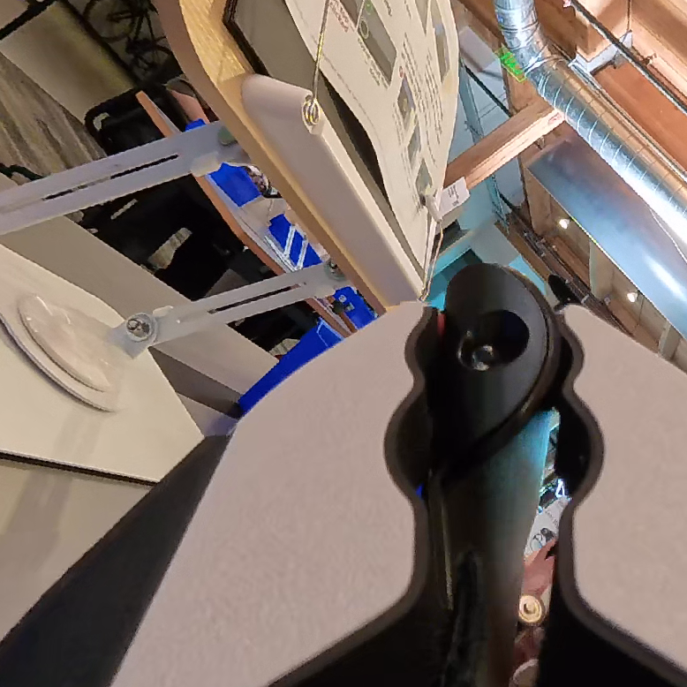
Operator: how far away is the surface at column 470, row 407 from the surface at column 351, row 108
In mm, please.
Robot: I get 281 millimeters.
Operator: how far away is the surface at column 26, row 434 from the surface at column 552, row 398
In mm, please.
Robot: I get 271 millimeters.
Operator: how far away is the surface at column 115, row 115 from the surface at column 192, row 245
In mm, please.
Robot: I get 830 millimeters.
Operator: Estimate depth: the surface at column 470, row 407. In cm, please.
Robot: Estimated at 11 centimeters.
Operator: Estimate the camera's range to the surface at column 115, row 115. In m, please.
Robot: The surface at column 115, row 115 sits about 3.38 meters away.
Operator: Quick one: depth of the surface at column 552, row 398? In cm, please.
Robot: I'd say 11 centimeters.
